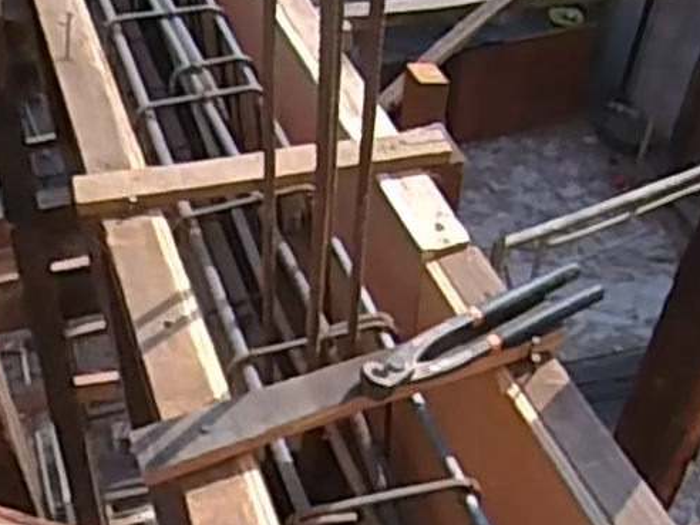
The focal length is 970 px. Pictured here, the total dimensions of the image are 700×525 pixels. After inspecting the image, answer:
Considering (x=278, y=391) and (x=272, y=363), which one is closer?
(x=278, y=391)

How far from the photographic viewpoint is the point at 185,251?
2.949 ft

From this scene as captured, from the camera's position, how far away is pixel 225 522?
640 mm

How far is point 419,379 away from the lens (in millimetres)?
695

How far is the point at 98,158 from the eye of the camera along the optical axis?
902 millimetres

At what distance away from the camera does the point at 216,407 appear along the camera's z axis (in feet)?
2.231

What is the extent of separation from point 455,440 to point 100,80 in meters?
0.523

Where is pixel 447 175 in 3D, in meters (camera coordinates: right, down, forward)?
(0.093, -0.083, 0.920)

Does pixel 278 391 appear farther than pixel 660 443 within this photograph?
No

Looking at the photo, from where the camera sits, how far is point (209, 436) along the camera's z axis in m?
0.660

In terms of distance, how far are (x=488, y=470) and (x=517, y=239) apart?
2216 mm

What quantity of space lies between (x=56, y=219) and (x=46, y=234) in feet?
0.083

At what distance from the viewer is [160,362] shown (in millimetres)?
744

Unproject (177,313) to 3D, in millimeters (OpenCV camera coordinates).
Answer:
(-136, 40, 772)

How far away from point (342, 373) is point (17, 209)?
2.778 feet

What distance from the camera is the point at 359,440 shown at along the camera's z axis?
2.563ft

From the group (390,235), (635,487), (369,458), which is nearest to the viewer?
(635,487)

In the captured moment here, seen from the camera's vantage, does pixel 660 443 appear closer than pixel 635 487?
No

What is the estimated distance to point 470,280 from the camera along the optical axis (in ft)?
2.671

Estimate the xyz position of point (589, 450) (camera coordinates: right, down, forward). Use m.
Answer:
(0.171, 0.134, 0.686)

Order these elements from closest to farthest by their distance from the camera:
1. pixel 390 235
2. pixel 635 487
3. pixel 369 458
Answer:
1. pixel 635 487
2. pixel 369 458
3. pixel 390 235

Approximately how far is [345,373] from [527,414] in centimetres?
14.3

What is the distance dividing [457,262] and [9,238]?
0.794 meters
